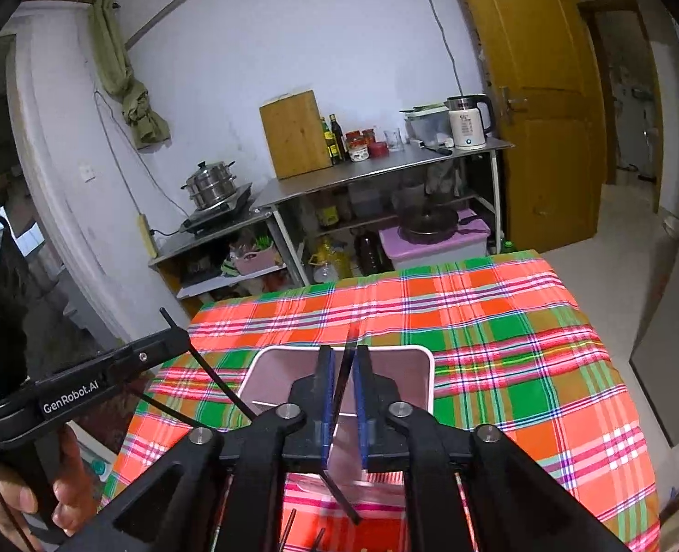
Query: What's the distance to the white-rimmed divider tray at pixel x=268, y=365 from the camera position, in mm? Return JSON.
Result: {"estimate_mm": 242}
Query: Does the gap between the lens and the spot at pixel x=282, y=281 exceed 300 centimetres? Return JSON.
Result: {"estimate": false}
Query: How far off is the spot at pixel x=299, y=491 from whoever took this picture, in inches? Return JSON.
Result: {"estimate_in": 9.5}
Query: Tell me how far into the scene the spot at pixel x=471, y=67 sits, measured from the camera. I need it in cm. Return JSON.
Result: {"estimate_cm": 116.5}
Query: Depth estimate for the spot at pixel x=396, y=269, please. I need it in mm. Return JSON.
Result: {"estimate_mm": 1339}
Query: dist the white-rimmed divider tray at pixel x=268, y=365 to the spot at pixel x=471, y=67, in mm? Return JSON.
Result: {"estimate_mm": 1779}
